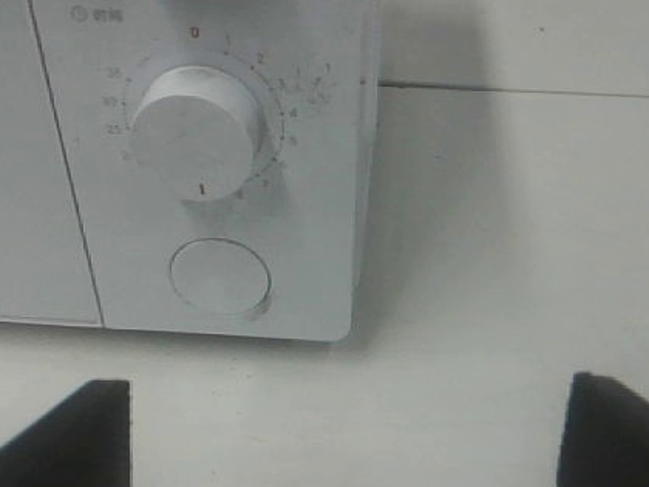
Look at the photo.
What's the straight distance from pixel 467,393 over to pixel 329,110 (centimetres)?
12.6 cm
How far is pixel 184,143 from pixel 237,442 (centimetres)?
11.2 cm
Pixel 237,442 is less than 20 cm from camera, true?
Nope
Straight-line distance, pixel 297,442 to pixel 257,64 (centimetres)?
13.2 cm
